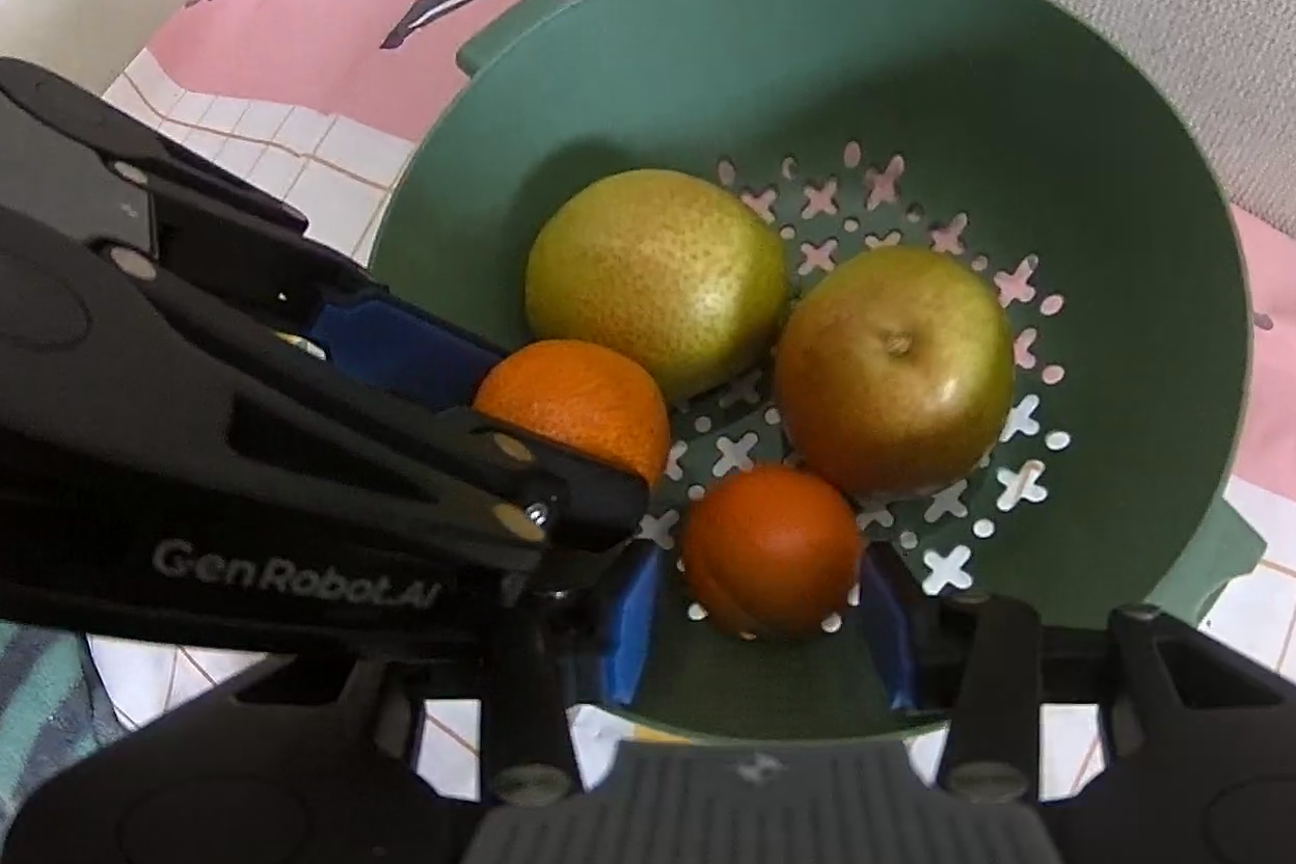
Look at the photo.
Operator: Is a small rightward camera yaw a good way to centre the green colander?
Robot: yes
Operator: Poking the green colander so it moves toward the image's vertical centre line: right or left side?
Robot: right
Operator: Rotating the picture 90 degrees counterclockwise, which would sit farther left, the green colander or the small brown round fruit at pixel (896,358)?
Robot: the green colander
Operator: In top-left-origin pixel coordinates, would checking whether the y of the small brown round fruit at pixel (896,358) is below the y of the green colander numerically return true?
Robot: no
Operator: Left or right: which direction should I push the small brown round fruit at pixel (896,358) to widen its gap from the photo's centre line?
Robot: right
